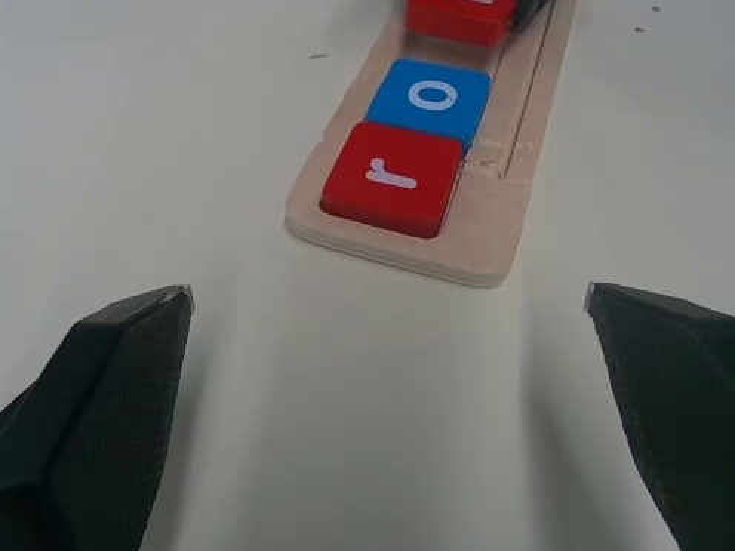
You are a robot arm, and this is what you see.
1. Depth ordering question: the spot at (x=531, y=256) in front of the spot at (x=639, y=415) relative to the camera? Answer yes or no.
No
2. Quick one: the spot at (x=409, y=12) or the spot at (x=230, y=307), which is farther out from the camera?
The spot at (x=409, y=12)
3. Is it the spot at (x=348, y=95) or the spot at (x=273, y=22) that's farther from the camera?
The spot at (x=273, y=22)
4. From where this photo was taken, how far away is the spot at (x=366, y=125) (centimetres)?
15.0 centimetres
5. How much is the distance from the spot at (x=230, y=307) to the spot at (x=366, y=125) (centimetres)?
5.9 centimetres
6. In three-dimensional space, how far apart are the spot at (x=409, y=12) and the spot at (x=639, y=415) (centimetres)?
13.6 centimetres
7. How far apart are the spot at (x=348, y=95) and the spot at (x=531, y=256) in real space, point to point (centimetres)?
7.0 centimetres
